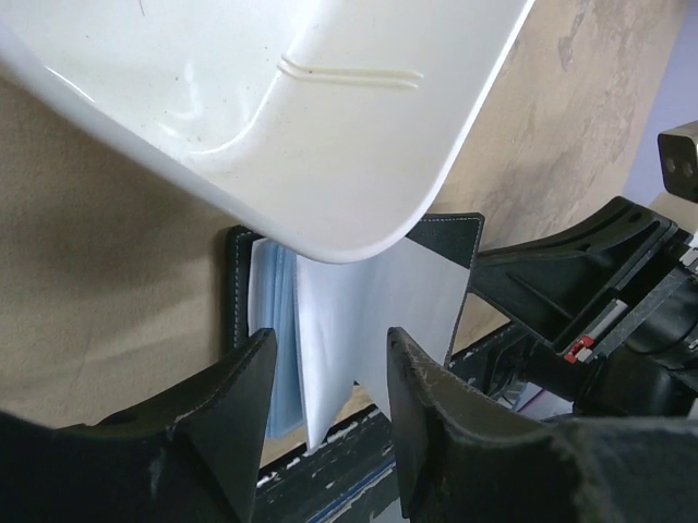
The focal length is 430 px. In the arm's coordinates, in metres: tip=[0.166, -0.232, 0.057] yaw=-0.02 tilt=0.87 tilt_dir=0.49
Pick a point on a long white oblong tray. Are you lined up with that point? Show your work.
Long white oblong tray: pixel (313, 117)
Spot straight below the gripper: (268, 299)
Gap right in the image ≈ 0.015 m
Gap up in the image ≈ 0.070 m
Image right, in the arm's axes = (cos(yaw), sin(yaw)) = (cos(-0.02), sin(-0.02)) = (1.000, -0.020)
Image up, in the arm's axes = (-sin(yaw), cos(yaw)) = (0.020, 1.000)
Move = gap right × image right + gap up × image up = 0.015 × (1.000, -0.020) + 0.070 × (0.020, 1.000) = (0.016, 0.070) m
Target = tip + move = (0.166, -0.232) + (0.016, 0.070) = (0.182, -0.162) m
Distance to move = √(0.016² + 0.070²) = 0.072 m
Lined up (within 0.02 m)? 0.072 ≥ 0.02, so no
